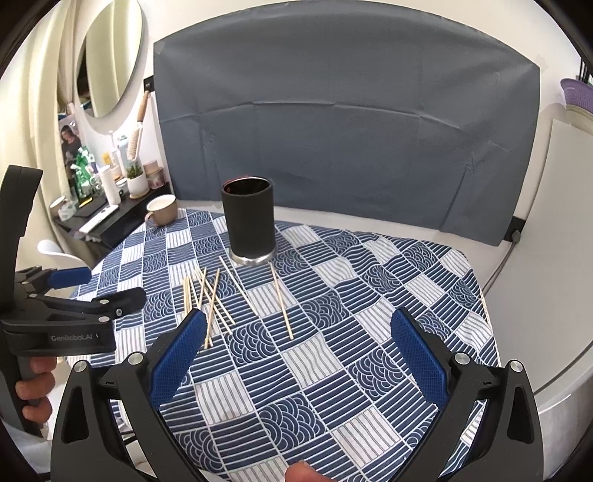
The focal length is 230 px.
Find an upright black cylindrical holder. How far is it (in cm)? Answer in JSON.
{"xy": [250, 220], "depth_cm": 43.8}
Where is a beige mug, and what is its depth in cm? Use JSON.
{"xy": [160, 209], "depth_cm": 58.0}
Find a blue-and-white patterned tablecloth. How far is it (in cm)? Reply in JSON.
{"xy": [371, 281], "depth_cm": 45.0}
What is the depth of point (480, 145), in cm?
40.0
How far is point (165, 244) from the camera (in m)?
0.551
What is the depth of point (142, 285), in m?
0.433
